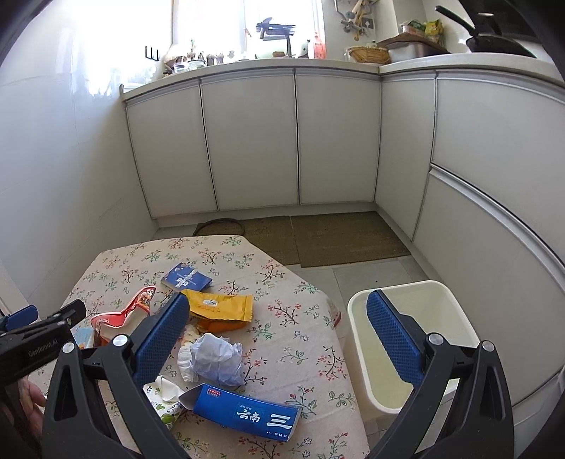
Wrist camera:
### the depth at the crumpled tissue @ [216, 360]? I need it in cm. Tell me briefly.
21.1 cm from the camera.

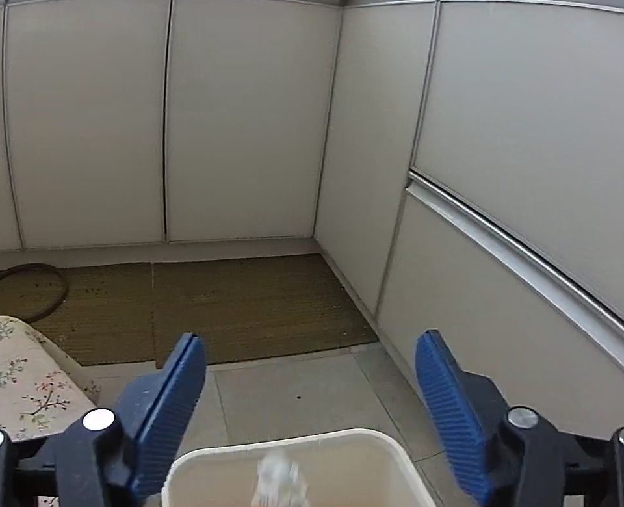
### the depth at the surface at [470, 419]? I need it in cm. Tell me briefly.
7.8 cm from the camera.

